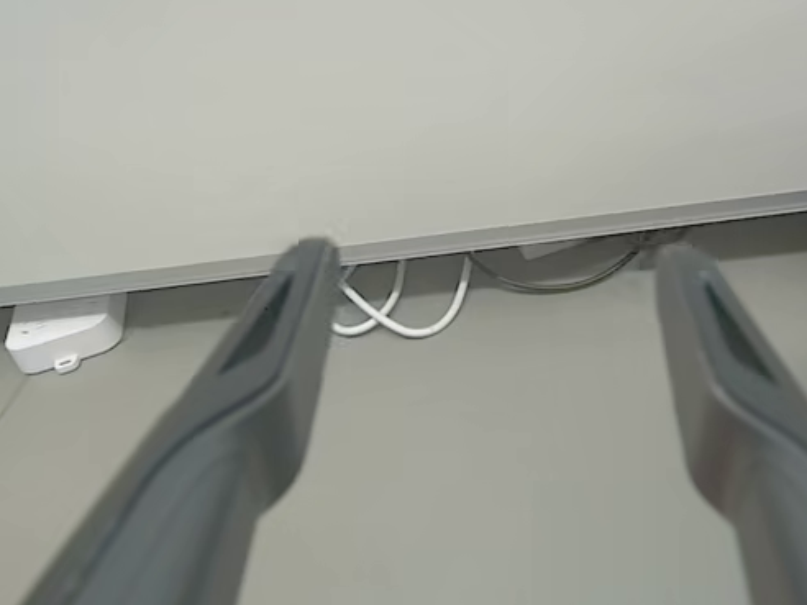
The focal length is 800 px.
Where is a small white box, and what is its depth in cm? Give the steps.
Position in the image: (59, 332)
Edge pixels: (6, 342), (122, 329)
Size in the image = sqrt((122 - 6)^2 + (342 - 329)^2) = 117 px
Physical size ≈ 9.9 cm
Depth = focal length * physical size / size in the image = 800 * 9.9 / 117 = 67.7 cm
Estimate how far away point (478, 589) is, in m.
0.493
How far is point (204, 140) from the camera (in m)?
0.591
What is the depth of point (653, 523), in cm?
51.0
